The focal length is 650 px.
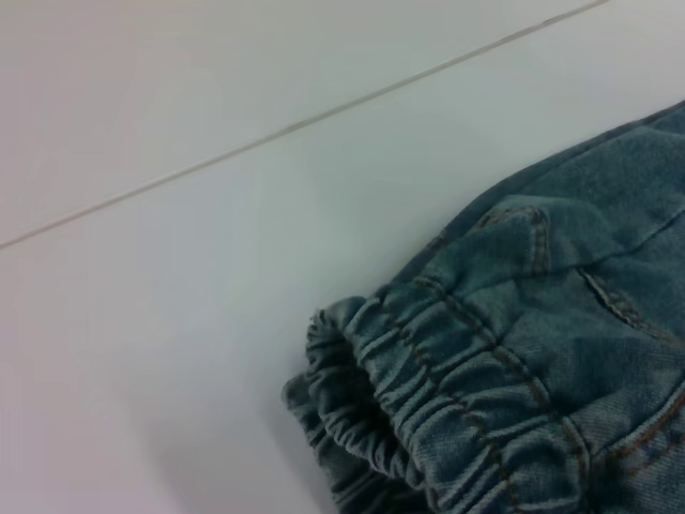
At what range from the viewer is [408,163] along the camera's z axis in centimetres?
31.8

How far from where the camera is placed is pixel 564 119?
1.091 ft

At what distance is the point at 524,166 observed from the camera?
312mm

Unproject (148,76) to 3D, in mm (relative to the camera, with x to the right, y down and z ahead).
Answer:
(-104, -102, 365)

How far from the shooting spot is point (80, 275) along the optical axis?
283mm

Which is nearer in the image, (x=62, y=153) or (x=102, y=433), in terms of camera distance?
(x=102, y=433)

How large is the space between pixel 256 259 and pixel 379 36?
0.568 ft

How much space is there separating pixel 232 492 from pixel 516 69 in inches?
10.42

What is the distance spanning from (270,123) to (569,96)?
0.514ft

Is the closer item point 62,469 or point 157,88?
point 62,469

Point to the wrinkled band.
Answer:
[428, 429]

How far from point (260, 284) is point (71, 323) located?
7.8 centimetres

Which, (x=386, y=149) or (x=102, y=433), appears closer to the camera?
(x=102, y=433)

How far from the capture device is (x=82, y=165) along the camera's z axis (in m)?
0.32

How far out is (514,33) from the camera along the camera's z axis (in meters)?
0.38

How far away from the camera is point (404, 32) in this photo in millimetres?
383

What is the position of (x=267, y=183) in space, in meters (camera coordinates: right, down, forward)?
(-0.033, -0.037, 0.313)

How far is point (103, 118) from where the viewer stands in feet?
1.13
